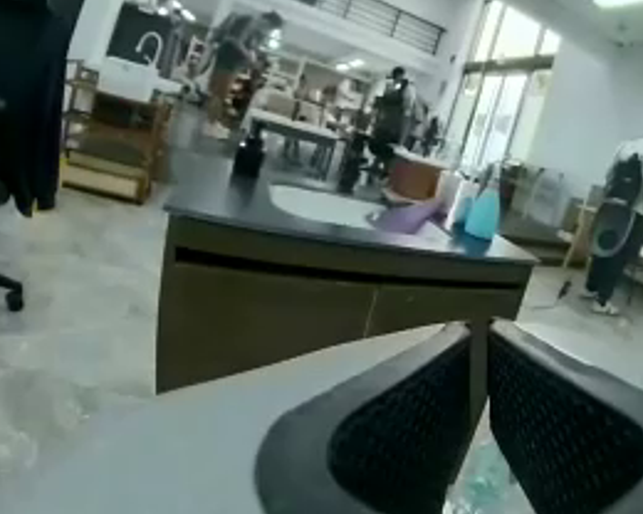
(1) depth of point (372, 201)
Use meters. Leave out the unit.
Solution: 1.07
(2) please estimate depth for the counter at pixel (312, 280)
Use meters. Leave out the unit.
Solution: 0.72
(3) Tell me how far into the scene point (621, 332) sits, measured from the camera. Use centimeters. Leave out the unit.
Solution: 216
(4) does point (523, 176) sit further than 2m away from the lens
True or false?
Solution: true
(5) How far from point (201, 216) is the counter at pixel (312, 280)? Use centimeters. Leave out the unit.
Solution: 22
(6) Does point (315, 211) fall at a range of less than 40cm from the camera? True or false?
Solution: false
